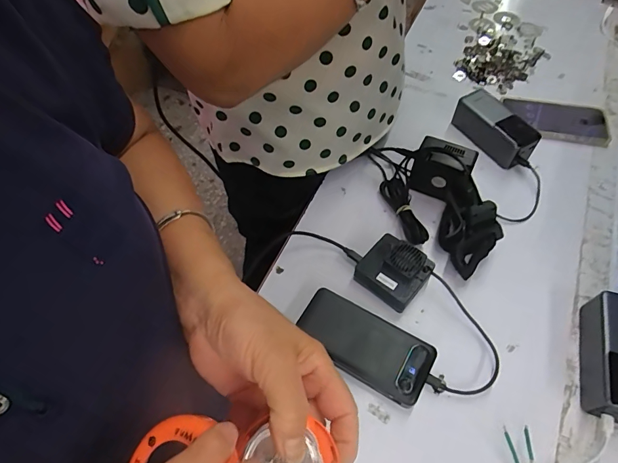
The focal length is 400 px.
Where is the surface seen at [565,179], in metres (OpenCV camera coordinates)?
(0.400, -0.081, 0.623)

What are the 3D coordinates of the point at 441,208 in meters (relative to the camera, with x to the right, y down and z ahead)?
(0.196, -0.033, 0.589)

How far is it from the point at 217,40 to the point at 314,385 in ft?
0.919

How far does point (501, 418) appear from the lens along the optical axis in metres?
0.423

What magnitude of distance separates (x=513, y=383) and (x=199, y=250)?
0.382 m

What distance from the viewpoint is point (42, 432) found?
20.1 centimetres

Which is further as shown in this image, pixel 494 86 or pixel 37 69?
pixel 494 86

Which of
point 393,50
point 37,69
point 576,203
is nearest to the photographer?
point 37,69

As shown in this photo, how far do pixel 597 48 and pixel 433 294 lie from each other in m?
0.745

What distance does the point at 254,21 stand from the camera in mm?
339

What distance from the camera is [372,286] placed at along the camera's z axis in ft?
1.666

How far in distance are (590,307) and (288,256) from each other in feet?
1.239

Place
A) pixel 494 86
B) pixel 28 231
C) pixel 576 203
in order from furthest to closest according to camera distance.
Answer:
pixel 494 86 → pixel 576 203 → pixel 28 231

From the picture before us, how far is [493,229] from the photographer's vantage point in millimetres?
499

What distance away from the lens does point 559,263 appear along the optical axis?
533mm

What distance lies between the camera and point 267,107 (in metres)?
0.491

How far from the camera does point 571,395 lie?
44.5 centimetres

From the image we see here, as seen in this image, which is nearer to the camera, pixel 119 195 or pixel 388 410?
pixel 119 195

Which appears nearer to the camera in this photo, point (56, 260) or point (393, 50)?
point (56, 260)

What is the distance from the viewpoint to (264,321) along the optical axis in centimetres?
24.3

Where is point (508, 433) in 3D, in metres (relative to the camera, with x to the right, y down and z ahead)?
(0.205, 0.207, 0.410)

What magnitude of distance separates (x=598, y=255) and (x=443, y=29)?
54.4cm
